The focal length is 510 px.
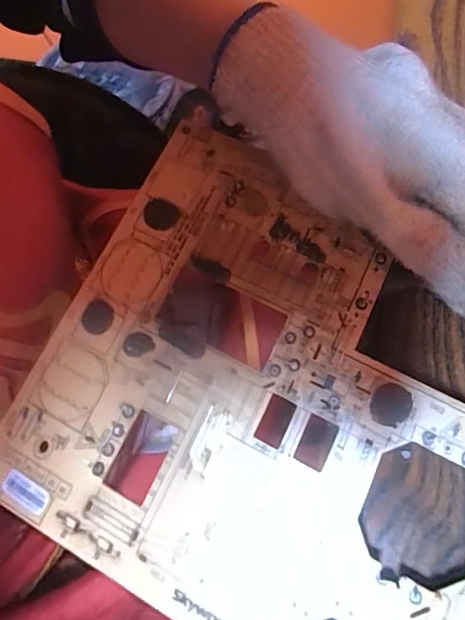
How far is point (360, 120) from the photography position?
0.542ft

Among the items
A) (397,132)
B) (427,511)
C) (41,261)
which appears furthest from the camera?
(41,261)

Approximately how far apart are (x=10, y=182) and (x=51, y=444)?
0.380ft

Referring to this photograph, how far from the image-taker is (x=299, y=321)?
0.21 m

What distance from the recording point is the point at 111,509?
0.728 ft

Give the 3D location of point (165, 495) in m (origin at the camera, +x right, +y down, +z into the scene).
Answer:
(-0.022, 0.064, 0.217)

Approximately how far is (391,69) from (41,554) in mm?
327

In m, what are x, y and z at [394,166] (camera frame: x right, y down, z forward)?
(0.057, -0.051, 0.167)

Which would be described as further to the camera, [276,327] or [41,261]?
[41,261]

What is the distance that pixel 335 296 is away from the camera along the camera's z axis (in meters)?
0.21

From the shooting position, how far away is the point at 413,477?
20.6cm

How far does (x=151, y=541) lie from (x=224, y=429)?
1.75 inches

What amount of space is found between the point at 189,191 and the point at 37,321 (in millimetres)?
99

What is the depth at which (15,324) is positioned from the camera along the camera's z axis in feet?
0.87

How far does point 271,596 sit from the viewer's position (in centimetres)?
20.4

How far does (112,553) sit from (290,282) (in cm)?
11.5

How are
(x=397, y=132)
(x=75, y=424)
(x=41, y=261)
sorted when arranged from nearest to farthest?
1. (x=397, y=132)
2. (x=75, y=424)
3. (x=41, y=261)

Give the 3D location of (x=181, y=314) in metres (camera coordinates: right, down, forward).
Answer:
(-0.019, -0.001, 0.223)

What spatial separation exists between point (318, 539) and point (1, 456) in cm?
12.7

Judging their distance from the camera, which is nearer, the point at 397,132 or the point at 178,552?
the point at 397,132

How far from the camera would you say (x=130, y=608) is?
1.130ft

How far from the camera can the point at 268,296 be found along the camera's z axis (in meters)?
0.21
